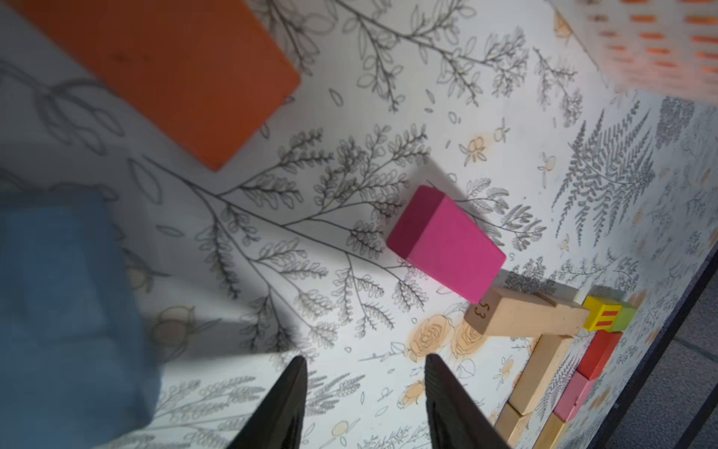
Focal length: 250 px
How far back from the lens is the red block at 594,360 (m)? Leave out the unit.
0.295
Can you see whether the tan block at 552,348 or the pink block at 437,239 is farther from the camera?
tan block
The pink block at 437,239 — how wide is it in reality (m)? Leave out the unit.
0.027
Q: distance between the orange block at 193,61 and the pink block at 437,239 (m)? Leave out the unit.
0.087
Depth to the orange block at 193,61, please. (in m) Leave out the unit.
0.051
